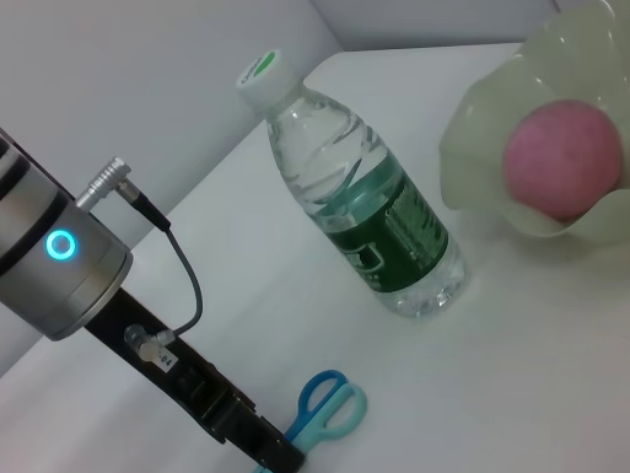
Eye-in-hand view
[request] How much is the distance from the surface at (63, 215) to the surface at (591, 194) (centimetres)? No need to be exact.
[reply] Estimated: 27 cm.
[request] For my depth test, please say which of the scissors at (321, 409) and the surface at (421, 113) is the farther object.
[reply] The surface at (421, 113) is more distant.
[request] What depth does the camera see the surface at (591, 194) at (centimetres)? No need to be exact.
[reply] Depth: 41 cm.
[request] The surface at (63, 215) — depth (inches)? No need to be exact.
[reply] Depth: 13 in.
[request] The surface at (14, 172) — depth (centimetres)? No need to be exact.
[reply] The camera is 33 cm from the surface at (14, 172).
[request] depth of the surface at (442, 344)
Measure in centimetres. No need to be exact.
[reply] Around 42 cm.
